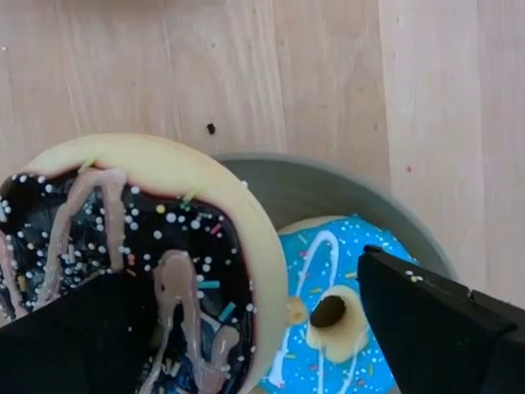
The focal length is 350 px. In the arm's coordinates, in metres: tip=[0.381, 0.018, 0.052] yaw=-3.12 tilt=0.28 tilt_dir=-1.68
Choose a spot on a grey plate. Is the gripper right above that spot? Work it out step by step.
Grey plate: at (302, 189)
Where the gripper would land: (259, 258)
Error right in the picture ~ 0.023 m
Error up in the picture ~ 0.019 m
Picture right, in the arm's axes = (cos(yaw), sin(yaw)) = (cos(-3.12), sin(-3.12)) = (-1.000, -0.022)
Picture up, in the arm's axes = (-sin(yaw), cos(yaw)) = (0.022, -1.000)
Move = error right * picture right + error up * picture up = 0.023 * (-1.000, -0.022) + 0.019 * (0.022, -1.000) = (-0.023, -0.020) m
Goal = tip + move = (0.381, 0.018) + (-0.023, -0.020) = (0.358, -0.002) m
Distance to move = sqrt((-0.023)**2 + (-0.020)**2) = 0.030 m
Lined up (within 0.02 m)? 0.030 >= 0.02, so no
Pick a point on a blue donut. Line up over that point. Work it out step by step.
Blue donut: at (324, 242)
Where the gripper would land: (259, 258)
Error right in the picture ~ 0.026 m
Error up in the picture ~ 0.001 m
Picture right, in the arm's axes = (cos(yaw), sin(yaw)) = (cos(-3.12), sin(-3.12)) = (-1.000, -0.022)
Picture up, in the arm's axes = (-sin(yaw), cos(yaw)) = (0.022, -1.000)
Move = error right * picture right + error up * picture up = 0.026 * (-1.000, -0.022) + 0.001 * (0.022, -1.000) = (-0.026, -0.002) m
Goal = tip + move = (0.381, 0.018) + (-0.026, -0.002) = (0.355, 0.016) m
Distance to move = sqrt((-0.026)**2 + (-0.002)**2) = 0.026 m
Lined up before moving (within 0.02 m)? 0.026 >= 0.02, so no
